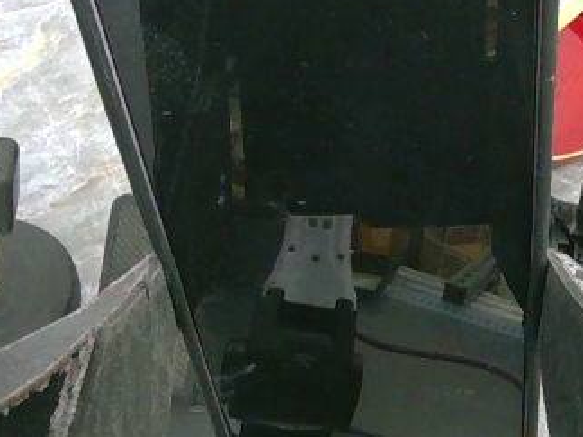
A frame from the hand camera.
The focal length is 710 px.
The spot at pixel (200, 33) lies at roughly eleven centimetres from the camera.
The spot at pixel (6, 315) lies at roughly forty-two centimetres from the camera.
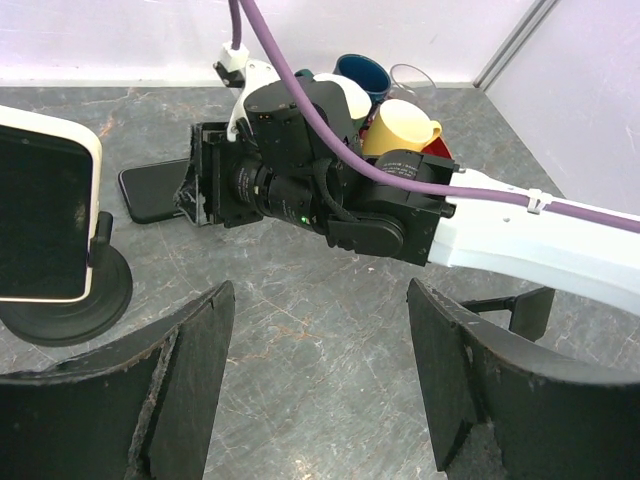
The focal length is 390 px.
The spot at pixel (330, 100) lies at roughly twenty-five centimetres from the camera.
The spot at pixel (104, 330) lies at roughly thirty-seven centimetres from the camera.
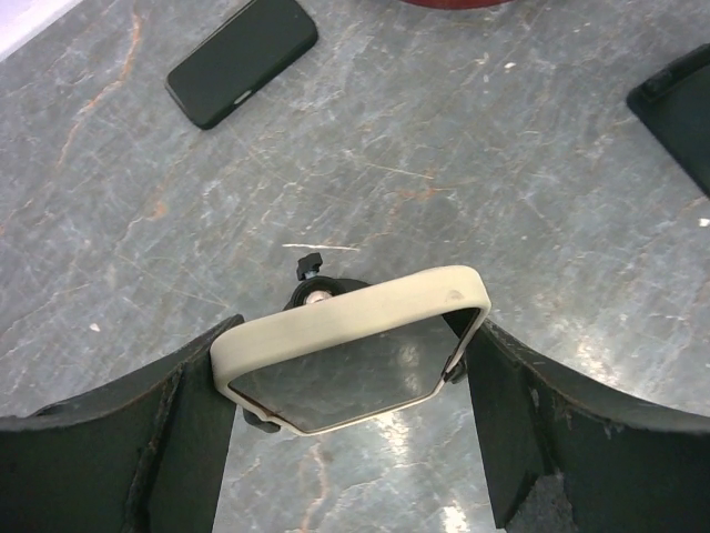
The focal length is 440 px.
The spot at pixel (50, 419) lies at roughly six centimetres from the camera.
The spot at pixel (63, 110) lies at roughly forty-six centimetres from the camera.
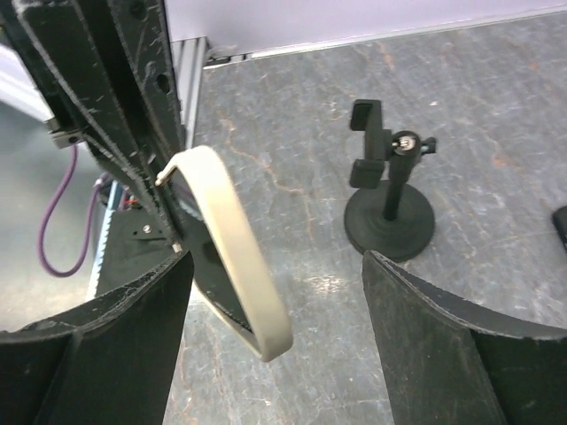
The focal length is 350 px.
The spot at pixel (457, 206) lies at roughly forty-four centimetres from the camera.
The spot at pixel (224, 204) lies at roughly ten centimetres from the camera.
